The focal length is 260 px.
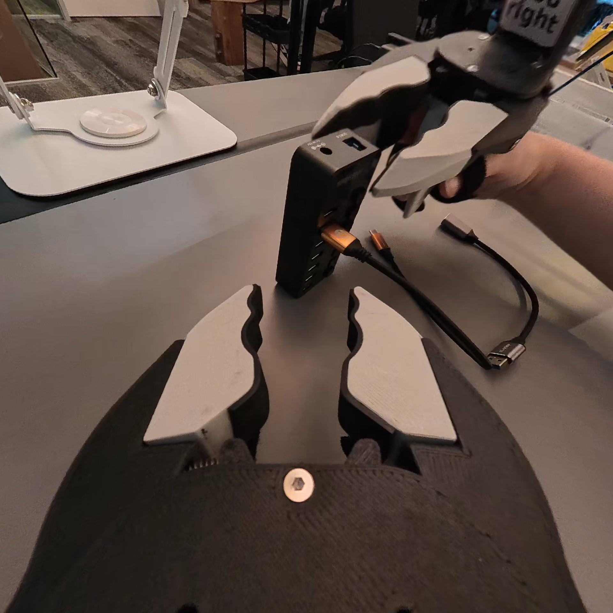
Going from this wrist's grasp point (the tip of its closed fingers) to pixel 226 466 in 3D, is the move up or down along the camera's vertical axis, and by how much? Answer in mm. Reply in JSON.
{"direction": "down", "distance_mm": 42}

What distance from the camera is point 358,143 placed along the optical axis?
140 mm

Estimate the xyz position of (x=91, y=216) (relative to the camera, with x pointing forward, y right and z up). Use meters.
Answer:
(0.217, -0.182, 0.076)

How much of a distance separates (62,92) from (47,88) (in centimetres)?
10.1

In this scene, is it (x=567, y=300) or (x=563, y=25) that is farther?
(x=567, y=300)

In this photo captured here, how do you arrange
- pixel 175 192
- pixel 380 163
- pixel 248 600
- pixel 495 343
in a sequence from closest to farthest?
pixel 248 600 < pixel 495 343 < pixel 175 192 < pixel 380 163

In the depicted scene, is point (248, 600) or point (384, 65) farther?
point (384, 65)

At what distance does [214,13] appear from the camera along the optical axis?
2135 mm

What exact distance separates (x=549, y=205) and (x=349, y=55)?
761 mm

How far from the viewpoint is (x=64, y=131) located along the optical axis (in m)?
0.266

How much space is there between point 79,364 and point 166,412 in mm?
131

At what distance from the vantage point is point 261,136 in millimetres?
340

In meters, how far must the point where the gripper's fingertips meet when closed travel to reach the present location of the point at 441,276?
0.169

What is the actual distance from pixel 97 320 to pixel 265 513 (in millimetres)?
182

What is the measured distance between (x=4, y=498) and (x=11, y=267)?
14.8 centimetres

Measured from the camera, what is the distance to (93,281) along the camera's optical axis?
18.5cm

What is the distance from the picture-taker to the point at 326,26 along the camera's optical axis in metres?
2.251

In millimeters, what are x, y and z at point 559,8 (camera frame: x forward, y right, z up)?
(143, 141, 166)

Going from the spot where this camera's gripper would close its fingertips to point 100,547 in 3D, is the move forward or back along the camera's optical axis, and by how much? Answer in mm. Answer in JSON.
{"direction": "back", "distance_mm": 101}

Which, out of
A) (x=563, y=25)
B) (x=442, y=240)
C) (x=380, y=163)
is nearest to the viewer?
(x=563, y=25)

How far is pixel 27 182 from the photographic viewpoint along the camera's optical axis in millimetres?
221

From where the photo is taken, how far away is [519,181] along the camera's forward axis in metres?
0.211

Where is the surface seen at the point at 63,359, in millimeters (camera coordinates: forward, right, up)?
(153, -145, -32)

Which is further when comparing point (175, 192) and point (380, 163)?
point (380, 163)

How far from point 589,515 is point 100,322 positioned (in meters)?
0.327

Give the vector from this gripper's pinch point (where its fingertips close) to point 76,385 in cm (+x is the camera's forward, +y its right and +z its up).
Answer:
(0.3, -13.1, -5.5)

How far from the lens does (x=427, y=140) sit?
13.7 cm
